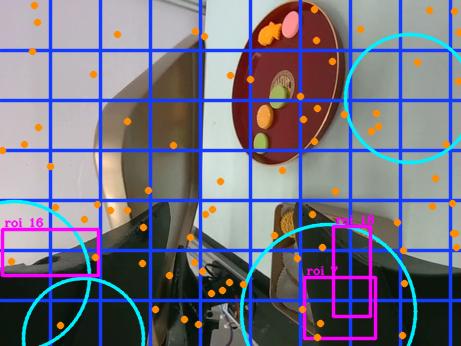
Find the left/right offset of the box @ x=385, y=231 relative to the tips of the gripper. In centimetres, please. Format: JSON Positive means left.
{"left_cm": -18.8}
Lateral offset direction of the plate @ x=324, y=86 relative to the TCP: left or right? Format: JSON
{"estimate": "right"}
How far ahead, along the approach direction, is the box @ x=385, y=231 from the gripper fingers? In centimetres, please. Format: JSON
{"estimate_cm": 8.1}
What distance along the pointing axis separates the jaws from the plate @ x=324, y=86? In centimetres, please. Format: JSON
{"estimate_cm": 31.6}
